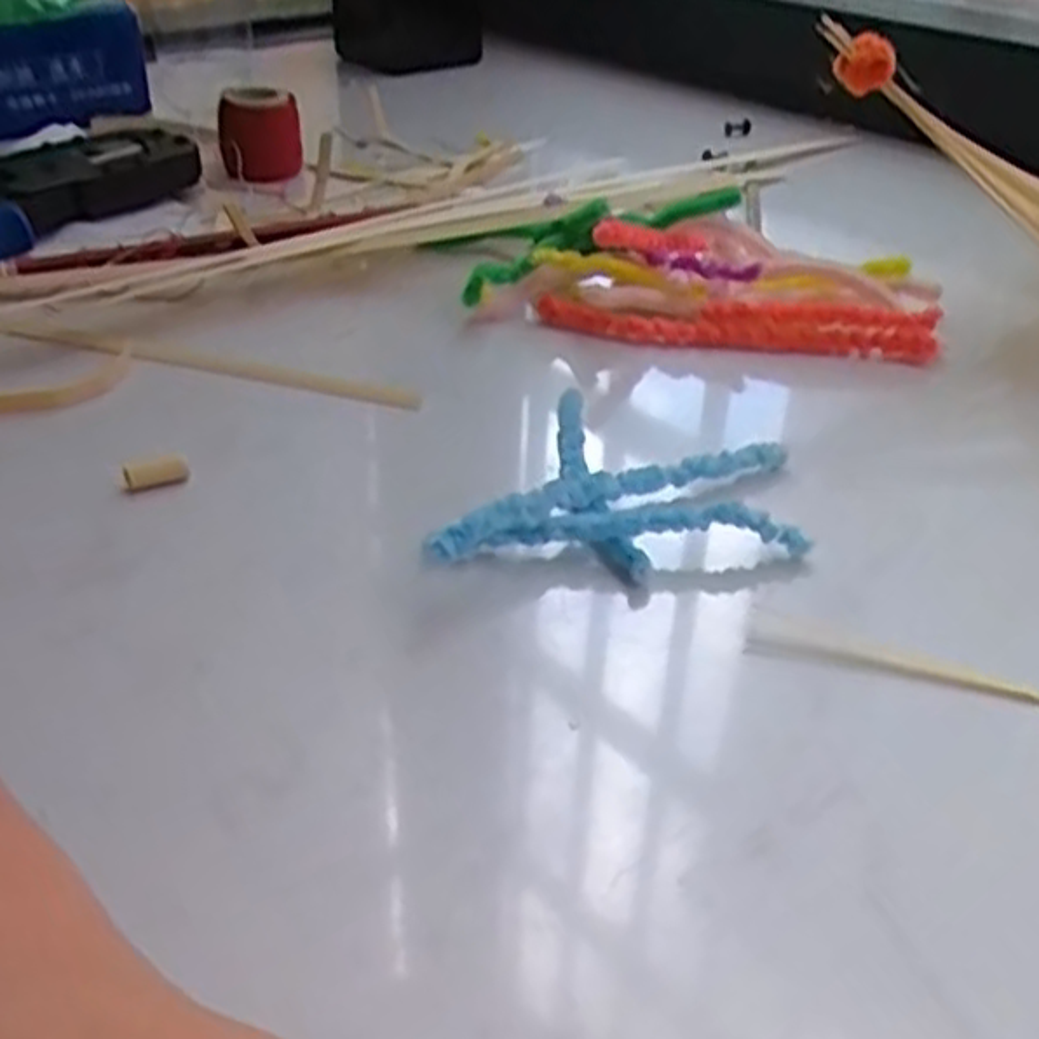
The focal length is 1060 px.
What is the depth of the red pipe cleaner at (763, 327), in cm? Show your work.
Endpoints: (536, 312), (937, 337)
Real size ≈ 12.8 cm
Size in the image = √((937 - 536)² + (337 - 312)²) = 402 px
Depth = focal length · real size / size in the image = 1060 · 12.8 / 402 = 33.8 cm
